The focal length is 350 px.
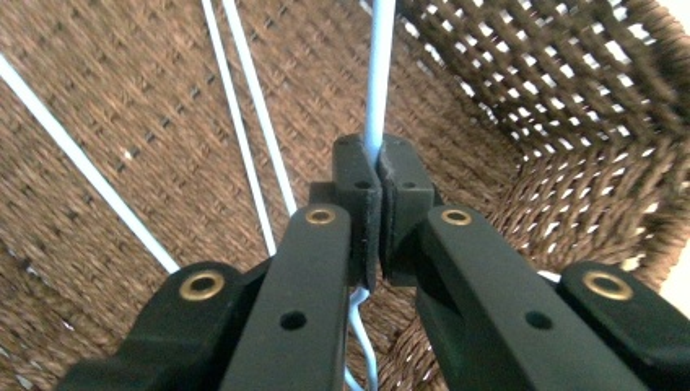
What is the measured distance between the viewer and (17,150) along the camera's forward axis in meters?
0.178

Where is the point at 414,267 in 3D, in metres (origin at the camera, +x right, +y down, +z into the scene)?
(0.018, 0.019, 0.091)

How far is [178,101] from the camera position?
0.198 meters

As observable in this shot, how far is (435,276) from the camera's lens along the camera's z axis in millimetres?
82

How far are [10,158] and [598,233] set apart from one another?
0.284m

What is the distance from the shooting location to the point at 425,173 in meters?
0.095

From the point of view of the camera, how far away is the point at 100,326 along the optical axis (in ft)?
0.596

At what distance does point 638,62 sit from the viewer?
0.488 feet

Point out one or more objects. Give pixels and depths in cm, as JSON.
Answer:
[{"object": "woven basket floor", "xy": [122, 123], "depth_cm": 19.0}]

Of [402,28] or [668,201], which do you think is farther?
[402,28]

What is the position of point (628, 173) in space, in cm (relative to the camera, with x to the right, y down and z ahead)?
(13.4, -1.0, 16.5)

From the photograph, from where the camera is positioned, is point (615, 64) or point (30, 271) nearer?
point (615, 64)

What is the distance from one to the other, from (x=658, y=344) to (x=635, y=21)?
143 mm

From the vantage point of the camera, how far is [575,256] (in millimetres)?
158

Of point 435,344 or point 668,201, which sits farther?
point 668,201

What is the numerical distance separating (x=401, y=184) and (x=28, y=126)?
0.201 meters

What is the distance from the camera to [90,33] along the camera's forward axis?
0.188 meters

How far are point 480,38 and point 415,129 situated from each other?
2.53 inches
